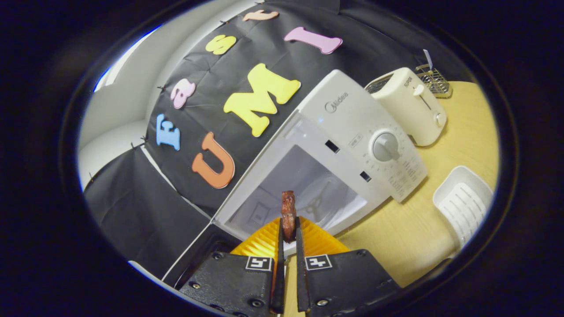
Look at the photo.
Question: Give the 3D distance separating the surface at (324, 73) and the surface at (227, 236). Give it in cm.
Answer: approx. 72.4 cm

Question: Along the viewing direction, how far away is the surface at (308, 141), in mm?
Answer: approx. 171 mm

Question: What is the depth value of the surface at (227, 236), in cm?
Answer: approx. 24.2 cm

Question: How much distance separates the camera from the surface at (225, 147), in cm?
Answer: approx. 68.0 cm

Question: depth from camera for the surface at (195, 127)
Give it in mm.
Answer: approx. 680 mm

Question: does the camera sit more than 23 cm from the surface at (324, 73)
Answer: yes

